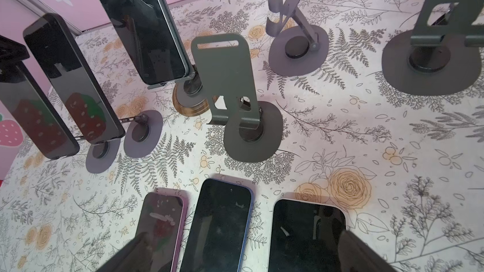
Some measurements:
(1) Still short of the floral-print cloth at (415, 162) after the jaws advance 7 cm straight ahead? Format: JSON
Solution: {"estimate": true}
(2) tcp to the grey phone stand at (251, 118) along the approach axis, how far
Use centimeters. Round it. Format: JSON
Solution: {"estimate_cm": 12}
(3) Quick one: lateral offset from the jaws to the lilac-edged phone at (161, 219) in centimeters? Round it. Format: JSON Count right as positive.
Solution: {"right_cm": -11}
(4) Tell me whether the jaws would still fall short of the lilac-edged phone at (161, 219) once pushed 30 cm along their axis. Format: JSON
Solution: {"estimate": false}
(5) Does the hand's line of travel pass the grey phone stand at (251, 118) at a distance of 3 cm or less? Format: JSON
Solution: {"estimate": true}
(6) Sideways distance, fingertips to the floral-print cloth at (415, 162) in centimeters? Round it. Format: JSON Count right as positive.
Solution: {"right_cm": 16}
